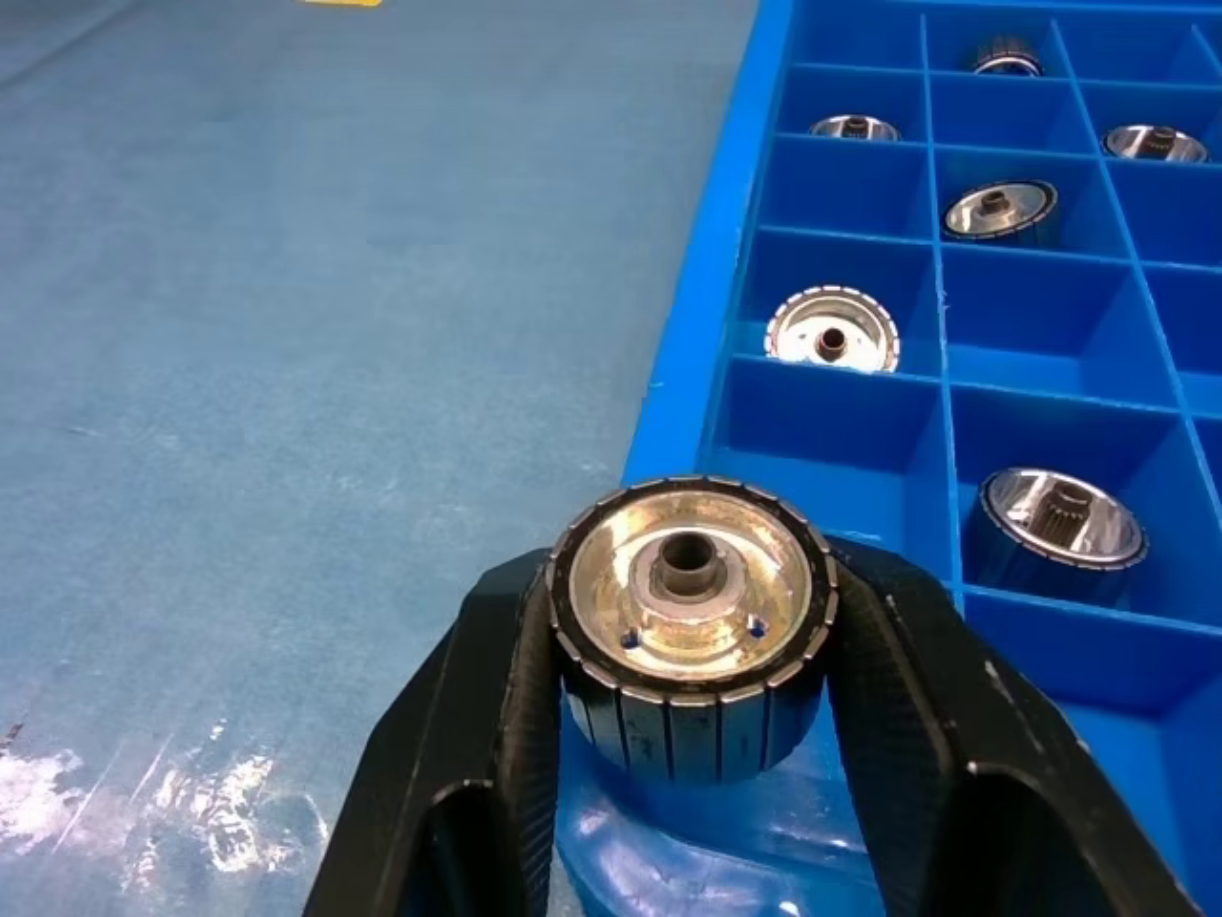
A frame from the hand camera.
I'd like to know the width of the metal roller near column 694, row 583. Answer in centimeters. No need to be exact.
About 3 cm.
